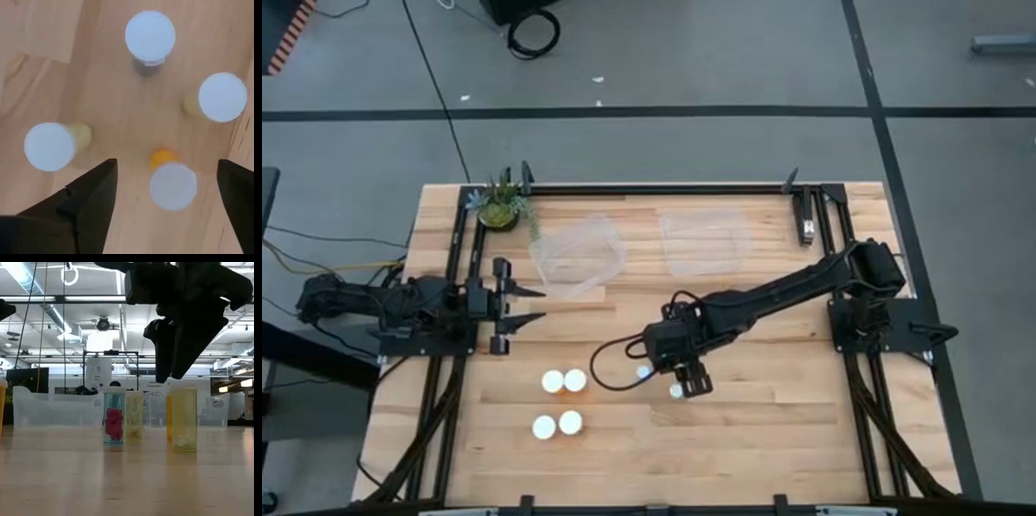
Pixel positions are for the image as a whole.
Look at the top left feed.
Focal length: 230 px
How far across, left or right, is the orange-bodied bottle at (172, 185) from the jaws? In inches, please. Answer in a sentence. Seen from the wrist camera, the orange-bodied bottle at (172, 185) is offset from the fingertips by 0.1 inches right.
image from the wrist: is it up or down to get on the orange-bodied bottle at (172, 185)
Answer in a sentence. Seen from the hand camera, aiming at the orange-bodied bottle at (172, 185) calls for a shift down.
